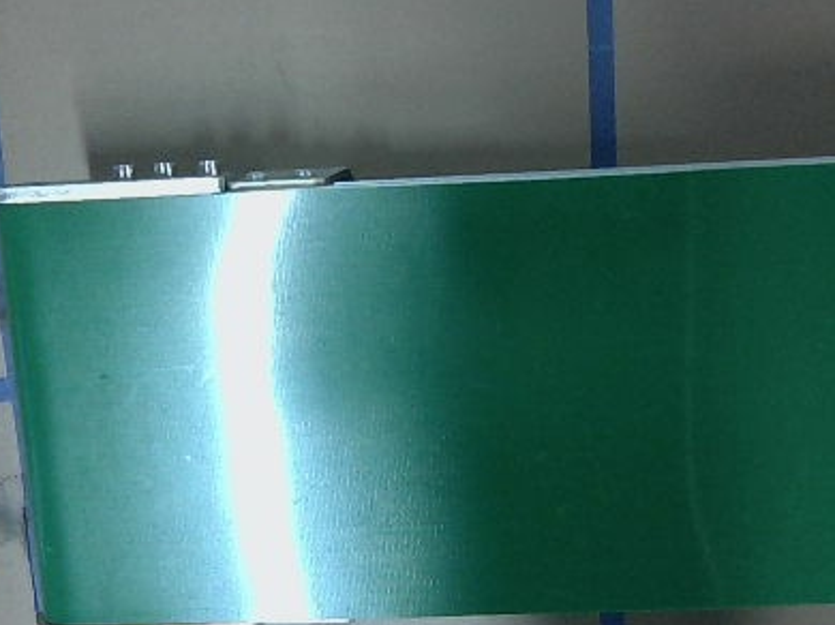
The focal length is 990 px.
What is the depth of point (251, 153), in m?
0.394
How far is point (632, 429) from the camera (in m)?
0.335
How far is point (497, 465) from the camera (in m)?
0.338
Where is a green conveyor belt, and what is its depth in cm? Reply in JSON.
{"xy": [756, 386], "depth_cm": 33.2}
